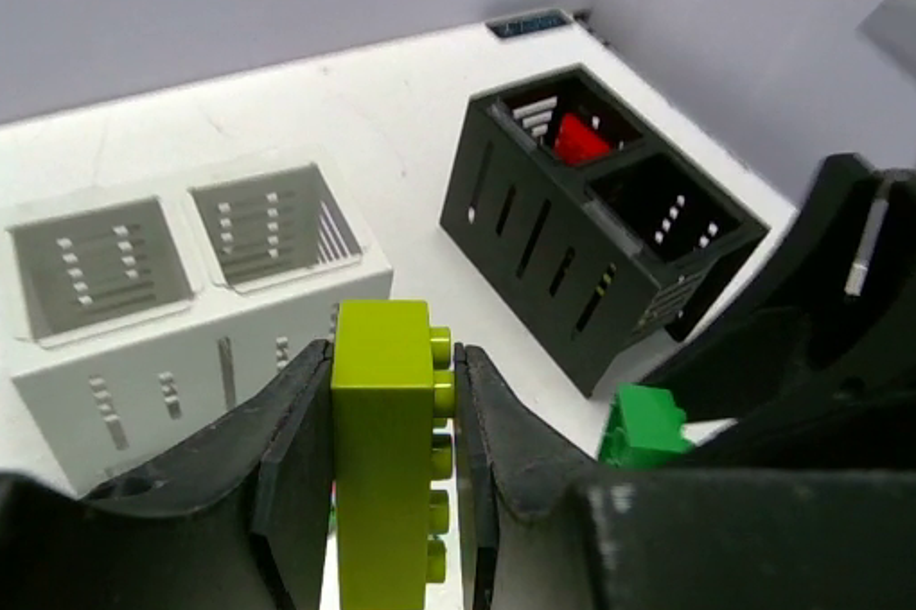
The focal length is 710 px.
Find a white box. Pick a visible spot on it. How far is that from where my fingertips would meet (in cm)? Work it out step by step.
Where the fingertips would meet: pixel (397, 360), depth: about 14.9 cm
White box: pixel (158, 341), depth: about 33.5 cm
Forward = object depth - fingertip depth = 33.5 - 14.9 = 18.6 cm
Right of the fingertips: about -12.0 cm
Down from the fingertips: about 1.2 cm
Distance = sqrt(forward^2 + right^2 + down^2) = sqrt(18.6^2 + (-12.0)^2 + 1.2^2) = 22.2 cm
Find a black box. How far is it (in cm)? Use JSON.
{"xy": [598, 230], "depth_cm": 42.6}
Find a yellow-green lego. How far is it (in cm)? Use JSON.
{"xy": [394, 392], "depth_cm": 13.0}
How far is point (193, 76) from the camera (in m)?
0.641
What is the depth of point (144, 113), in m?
0.612
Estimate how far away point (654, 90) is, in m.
0.824
